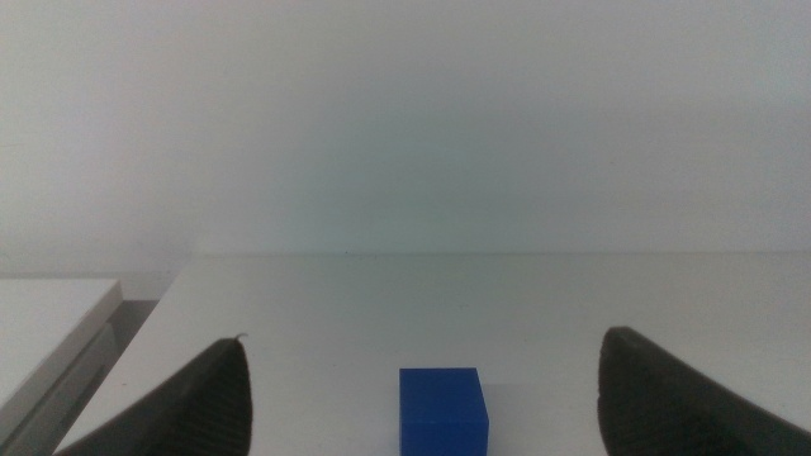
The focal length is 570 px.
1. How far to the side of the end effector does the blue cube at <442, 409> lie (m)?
Close to 0.017 meters right.
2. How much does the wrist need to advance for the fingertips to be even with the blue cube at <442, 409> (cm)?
17.1 centimeters forward.
